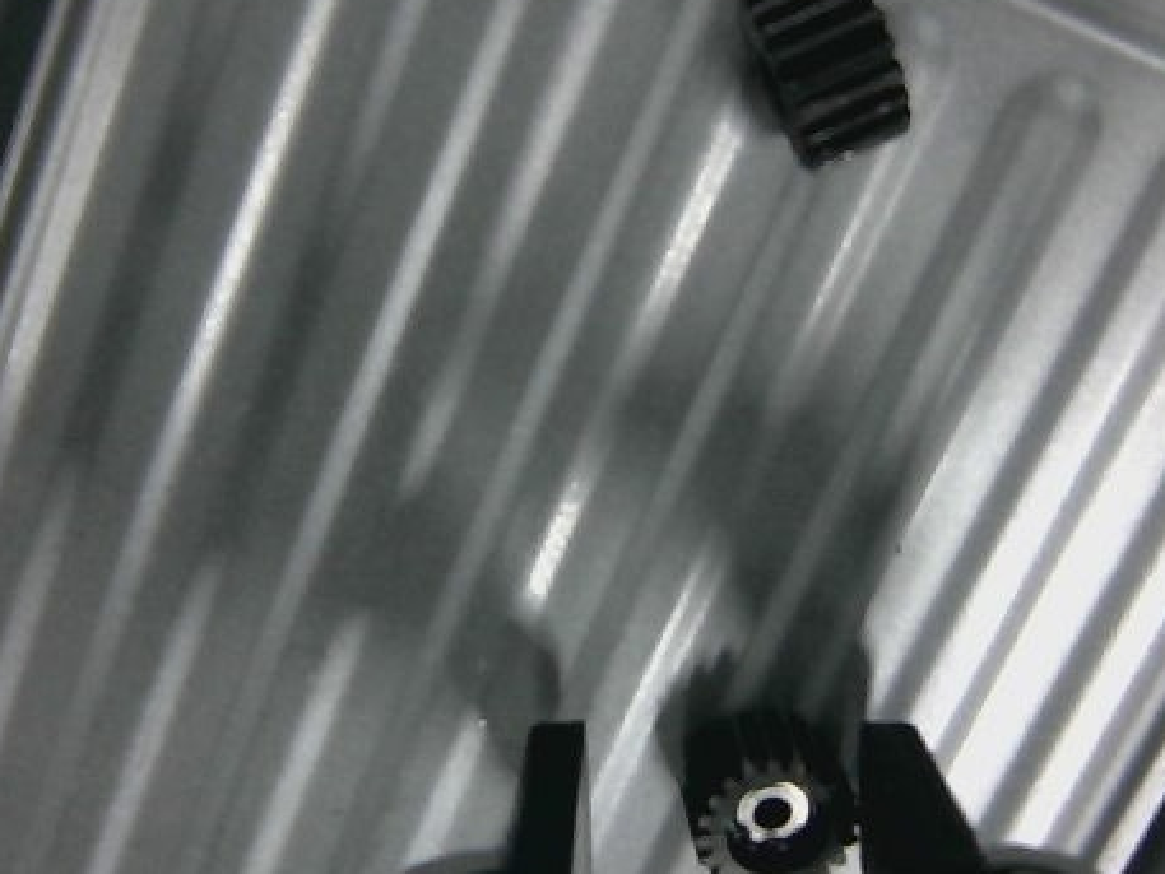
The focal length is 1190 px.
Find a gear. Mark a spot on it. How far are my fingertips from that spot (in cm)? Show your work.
Where the fingertips would meet: at (722, 796), depth ≈ 16.0 cm
Gear: at (768, 791), depth ≈ 14.9 cm
Ahead = object depth − fingertip depth = 14.9 − 16.0 = -1.1 cm
Right of the fingertips ≈ 0.5 cm
Down from the fingertips ≈ -0.5 cm
Total distance = √(ahead² + right² + down²) = √((-1.1)² + 0.5² + (-0.5)²) = 1.3 cm
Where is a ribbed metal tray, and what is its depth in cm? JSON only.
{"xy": [393, 375], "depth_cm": 14.8}
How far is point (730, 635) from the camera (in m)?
0.157
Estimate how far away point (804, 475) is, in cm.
15.2
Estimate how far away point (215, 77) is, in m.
0.140
